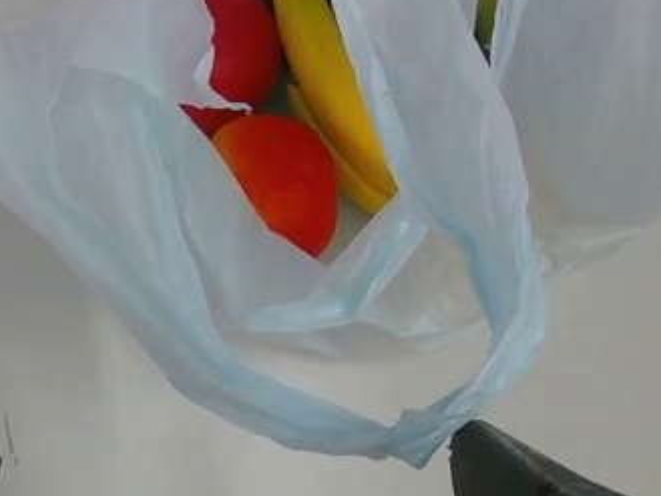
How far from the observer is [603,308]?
17.48 inches

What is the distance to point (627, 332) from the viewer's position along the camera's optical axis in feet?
1.447

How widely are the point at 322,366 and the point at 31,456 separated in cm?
14.8

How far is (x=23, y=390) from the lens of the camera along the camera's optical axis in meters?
0.354

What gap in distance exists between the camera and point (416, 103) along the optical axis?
0.186 metres

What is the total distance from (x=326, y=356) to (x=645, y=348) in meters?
0.175

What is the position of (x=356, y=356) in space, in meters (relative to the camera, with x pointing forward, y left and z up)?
(0.400, -0.013, -0.056)

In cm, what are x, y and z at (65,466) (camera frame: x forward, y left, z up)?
(34.3, 12.3, -10.1)

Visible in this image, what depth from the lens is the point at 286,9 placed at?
0.391 metres

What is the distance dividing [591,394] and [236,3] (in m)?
0.268

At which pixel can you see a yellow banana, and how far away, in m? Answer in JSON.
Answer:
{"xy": [328, 61], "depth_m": 0.376}

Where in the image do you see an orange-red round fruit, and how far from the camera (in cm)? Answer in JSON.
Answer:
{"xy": [282, 179], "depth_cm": 36.4}

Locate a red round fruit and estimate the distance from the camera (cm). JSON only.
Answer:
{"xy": [242, 39], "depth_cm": 39.3}

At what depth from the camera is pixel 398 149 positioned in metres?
0.182

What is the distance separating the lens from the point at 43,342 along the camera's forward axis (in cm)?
36.7

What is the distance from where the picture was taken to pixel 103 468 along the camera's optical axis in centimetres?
34.7

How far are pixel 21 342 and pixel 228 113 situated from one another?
0.151 metres
